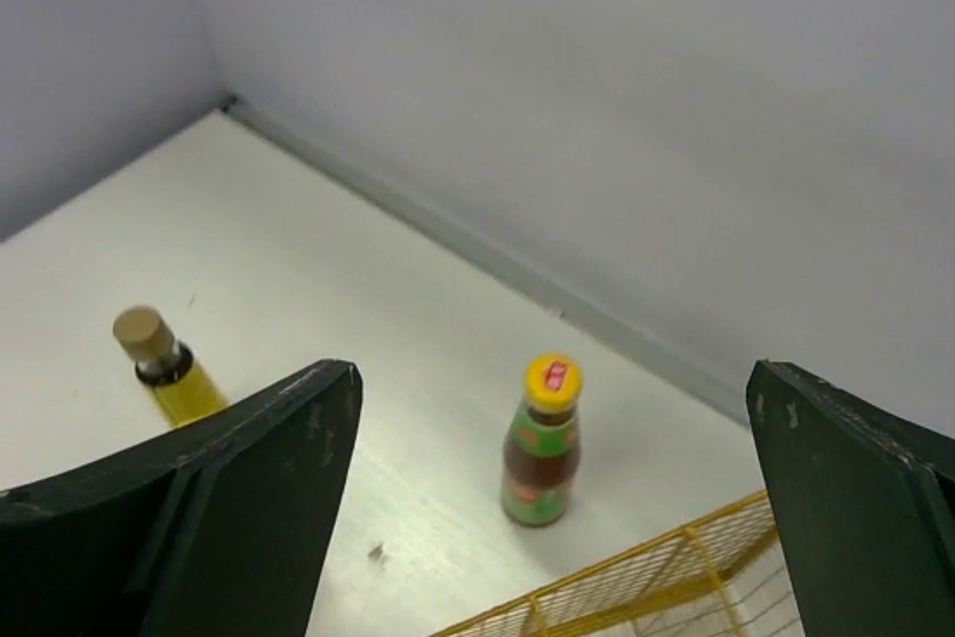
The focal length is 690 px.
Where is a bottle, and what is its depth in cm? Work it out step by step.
Location: (543, 439)
Edges: (507, 437), (580, 442)
Span in pixels = sqrt((580 - 507)**2 + (442 - 437)**2) = 73 px
Physical span ~ 4.5 cm
Distance from the camera = focal length * physical span / span in pixels = 690 * 4.5 / 73 = 42.5 cm
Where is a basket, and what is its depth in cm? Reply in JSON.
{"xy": [689, 613], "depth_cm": 48.3}
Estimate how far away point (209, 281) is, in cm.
63.3
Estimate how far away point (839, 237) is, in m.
0.46
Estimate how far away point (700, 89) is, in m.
0.45
